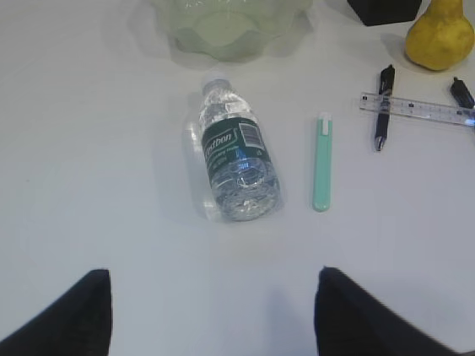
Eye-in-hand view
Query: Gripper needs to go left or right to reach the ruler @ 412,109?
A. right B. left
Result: A. right
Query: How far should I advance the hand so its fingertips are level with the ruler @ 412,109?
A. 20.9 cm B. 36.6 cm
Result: B. 36.6 cm
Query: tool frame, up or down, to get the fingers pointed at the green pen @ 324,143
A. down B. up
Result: A. down
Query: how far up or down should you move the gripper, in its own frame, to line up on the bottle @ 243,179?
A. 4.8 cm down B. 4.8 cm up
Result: A. 4.8 cm down
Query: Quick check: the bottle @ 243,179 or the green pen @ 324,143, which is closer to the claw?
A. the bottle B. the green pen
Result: A. the bottle
